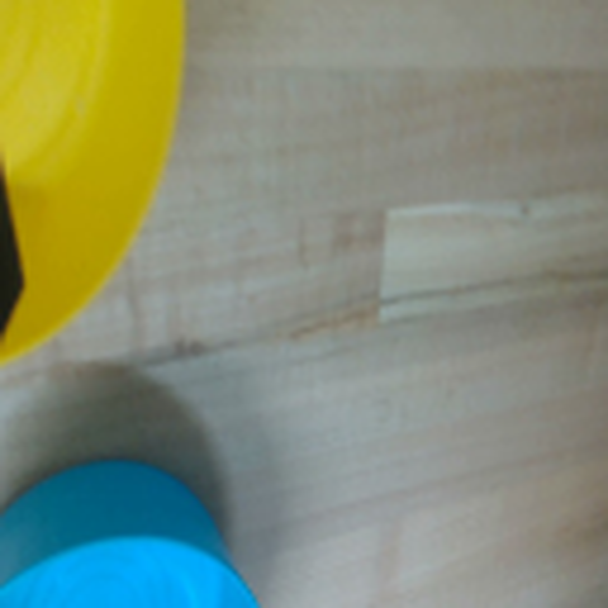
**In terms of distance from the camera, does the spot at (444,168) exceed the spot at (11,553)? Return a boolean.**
true

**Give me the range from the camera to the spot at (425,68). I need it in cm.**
Close to 21.0 cm.

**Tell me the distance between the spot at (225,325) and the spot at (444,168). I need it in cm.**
I get 9.4 cm.

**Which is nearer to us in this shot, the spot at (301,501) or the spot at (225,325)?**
Should be the spot at (225,325).

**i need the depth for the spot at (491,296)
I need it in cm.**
Approximately 25.0 cm.

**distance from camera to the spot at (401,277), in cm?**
Maybe 23.2 cm.

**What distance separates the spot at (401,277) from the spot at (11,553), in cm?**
They're about 15.0 cm apart.

